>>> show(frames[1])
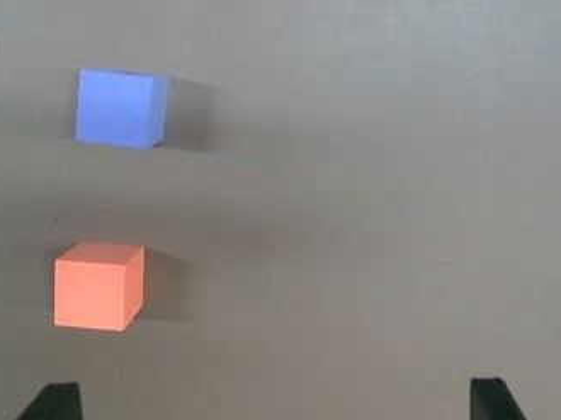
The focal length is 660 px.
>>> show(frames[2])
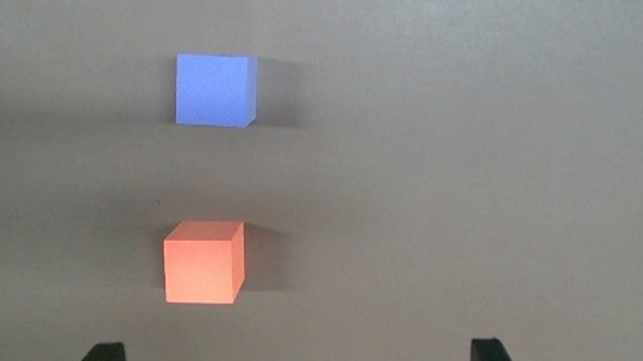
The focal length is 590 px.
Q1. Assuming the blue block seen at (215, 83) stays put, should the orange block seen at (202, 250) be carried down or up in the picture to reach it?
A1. up

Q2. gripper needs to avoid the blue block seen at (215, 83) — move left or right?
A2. right

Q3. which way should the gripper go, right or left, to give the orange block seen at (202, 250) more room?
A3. right

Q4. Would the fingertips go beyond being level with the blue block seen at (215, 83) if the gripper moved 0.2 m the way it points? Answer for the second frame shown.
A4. no

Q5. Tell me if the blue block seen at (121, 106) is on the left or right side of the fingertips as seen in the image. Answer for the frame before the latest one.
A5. left

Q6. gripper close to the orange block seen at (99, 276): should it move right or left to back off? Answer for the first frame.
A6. right

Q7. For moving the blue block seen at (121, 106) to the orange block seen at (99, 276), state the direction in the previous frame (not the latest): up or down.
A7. down

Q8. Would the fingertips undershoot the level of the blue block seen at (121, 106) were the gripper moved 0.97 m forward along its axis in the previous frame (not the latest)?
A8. no

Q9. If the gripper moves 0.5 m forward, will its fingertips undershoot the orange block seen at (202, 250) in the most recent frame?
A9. no

